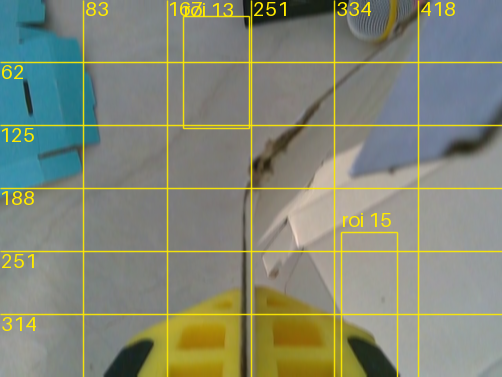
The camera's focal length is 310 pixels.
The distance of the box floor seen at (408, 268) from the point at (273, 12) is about 10.6 inches.
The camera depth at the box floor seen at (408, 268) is 9.4 inches.
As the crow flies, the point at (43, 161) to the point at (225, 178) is 7.1 inches.
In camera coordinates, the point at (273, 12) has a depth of 12.1 inches.
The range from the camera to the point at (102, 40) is 13.7 inches.
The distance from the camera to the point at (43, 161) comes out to 11.7 inches.
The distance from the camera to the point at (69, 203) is 11.8 inches.
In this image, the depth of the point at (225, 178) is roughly 11.2 inches.
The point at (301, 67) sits 11.9 inches from the camera.
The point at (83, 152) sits 12.3 inches from the camera.
